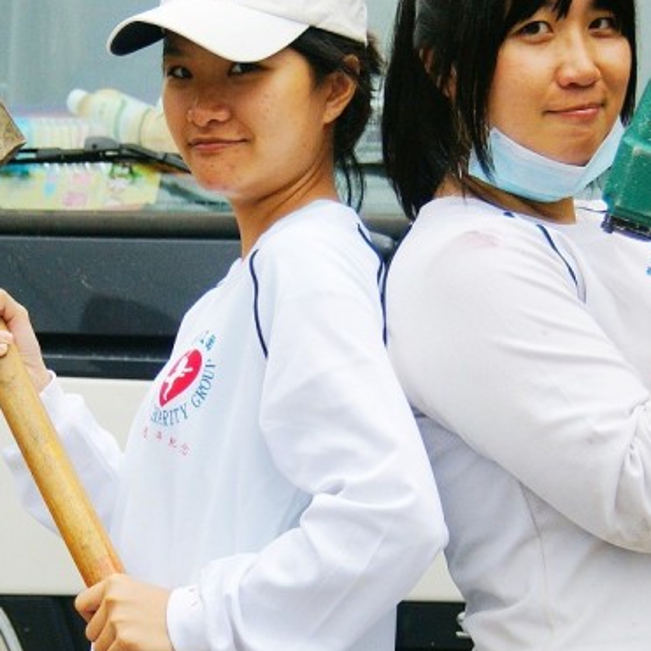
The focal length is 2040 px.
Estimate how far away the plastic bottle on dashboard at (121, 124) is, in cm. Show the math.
Opposite edges: (66, 107), (167, 127)
Actual span: about 15.0 cm
Apparent span = sqrt((167 - 66)^2 + (127 - 107)^2) = 103 px
Distance from the camera = focal length * actual span / apparent span = 2040 * 15.0 / 103 = 297.1 cm
